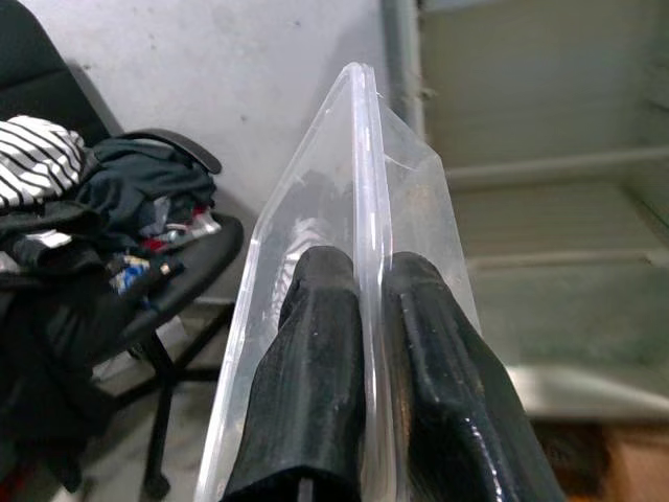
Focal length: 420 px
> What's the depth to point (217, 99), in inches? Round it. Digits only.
39
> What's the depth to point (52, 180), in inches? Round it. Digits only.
31
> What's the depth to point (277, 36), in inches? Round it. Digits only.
35
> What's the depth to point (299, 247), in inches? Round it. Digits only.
8
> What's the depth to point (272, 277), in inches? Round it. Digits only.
8
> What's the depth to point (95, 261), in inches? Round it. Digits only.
28
